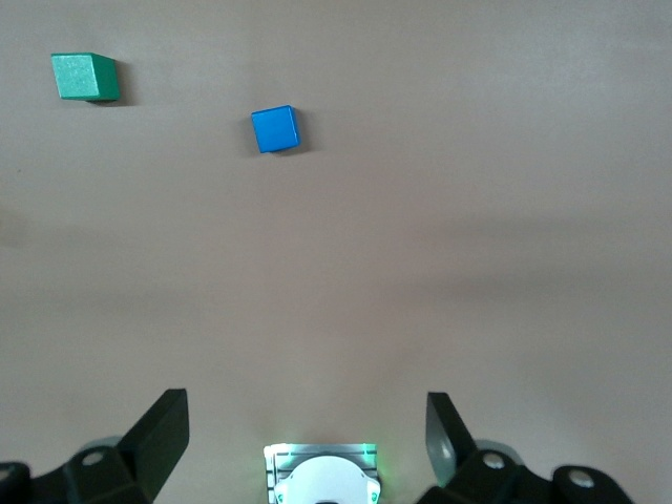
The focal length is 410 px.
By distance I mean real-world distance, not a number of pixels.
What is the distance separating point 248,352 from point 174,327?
0.394ft

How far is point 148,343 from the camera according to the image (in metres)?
0.638

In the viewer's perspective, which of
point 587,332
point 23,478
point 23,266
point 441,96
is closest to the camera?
point 23,478

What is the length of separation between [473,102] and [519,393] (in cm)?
47.4

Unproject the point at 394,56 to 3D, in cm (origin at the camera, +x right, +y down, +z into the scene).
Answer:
(7.2, -25.5, 52.1)

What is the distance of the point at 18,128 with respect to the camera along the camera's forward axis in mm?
539

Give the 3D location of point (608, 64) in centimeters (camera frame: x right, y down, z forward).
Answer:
(35.4, -24.8, 52.7)

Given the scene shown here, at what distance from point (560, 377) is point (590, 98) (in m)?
0.435

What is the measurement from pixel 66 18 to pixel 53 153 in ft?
0.563

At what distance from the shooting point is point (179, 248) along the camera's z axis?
59.2 cm

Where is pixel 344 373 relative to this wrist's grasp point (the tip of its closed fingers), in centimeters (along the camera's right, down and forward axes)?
(2.1, 13.4, 49.6)

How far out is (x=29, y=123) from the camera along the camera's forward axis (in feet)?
1.764

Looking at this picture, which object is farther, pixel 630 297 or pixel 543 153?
pixel 630 297

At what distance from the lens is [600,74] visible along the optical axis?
0.531 m

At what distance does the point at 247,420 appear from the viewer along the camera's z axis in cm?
68.4

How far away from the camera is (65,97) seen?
484 millimetres

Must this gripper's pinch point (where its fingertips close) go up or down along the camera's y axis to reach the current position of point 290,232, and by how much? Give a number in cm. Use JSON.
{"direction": "up", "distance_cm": 9.0}

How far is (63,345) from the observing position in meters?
0.637

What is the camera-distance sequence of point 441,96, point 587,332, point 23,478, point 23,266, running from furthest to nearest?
1. point 587,332
2. point 23,266
3. point 441,96
4. point 23,478

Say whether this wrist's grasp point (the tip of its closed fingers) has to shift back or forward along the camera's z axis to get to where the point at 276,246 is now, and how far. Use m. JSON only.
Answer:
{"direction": "forward", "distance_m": 0.430}

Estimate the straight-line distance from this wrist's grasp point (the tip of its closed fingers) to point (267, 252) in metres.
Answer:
0.447

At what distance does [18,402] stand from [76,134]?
0.460 m

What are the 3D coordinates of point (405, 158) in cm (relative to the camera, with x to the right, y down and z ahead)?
(9.3, -13.2, 56.0)

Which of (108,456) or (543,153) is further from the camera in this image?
(543,153)

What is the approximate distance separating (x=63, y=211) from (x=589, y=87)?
29.30 inches

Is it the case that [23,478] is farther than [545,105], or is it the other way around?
[545,105]

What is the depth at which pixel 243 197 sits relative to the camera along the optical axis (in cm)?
57.2
